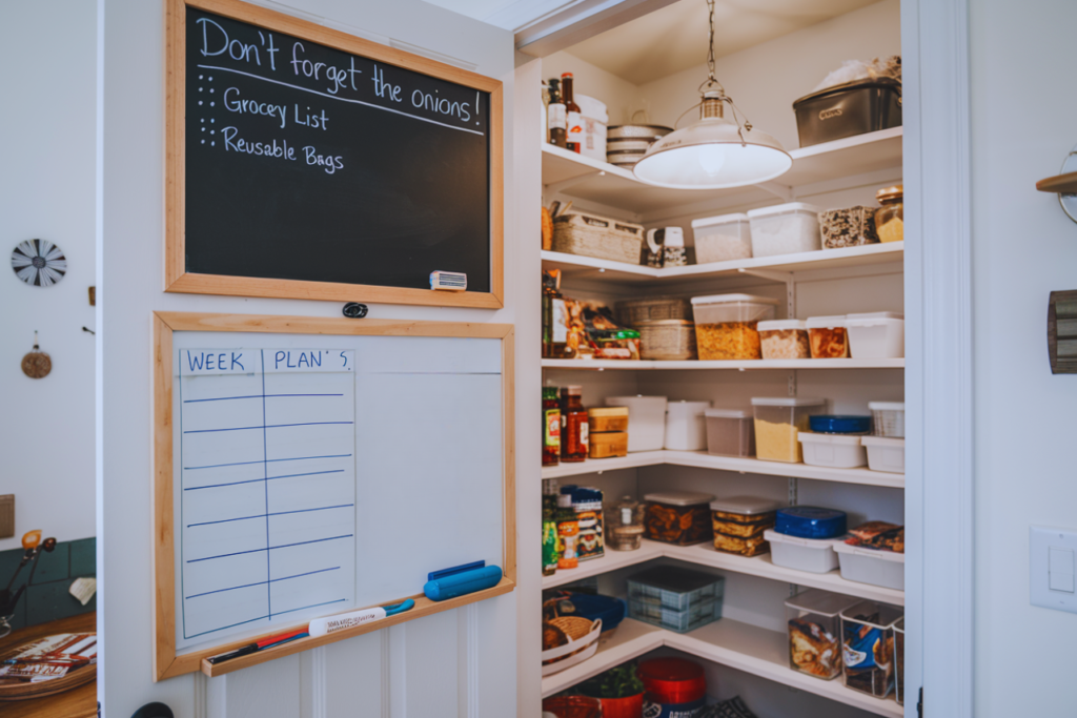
Between the surface at (778, 100) and the large black container @ (849, 109), the one lying at greater depth is the surface at (778, 100).
The depth of the white plastic lidded bin @ (786, 229) is 2.26 meters.
In camera coordinates, the clear food storage jar @ (869, 647) has a depth of 2.04 meters.
The extra depth of the woven wicker basket @ (598, 238) over the surface at (115, 308) is 1.26 meters.
In this image, the depth of the spice bottle @ (550, 427) is roughly 2.16 meters.
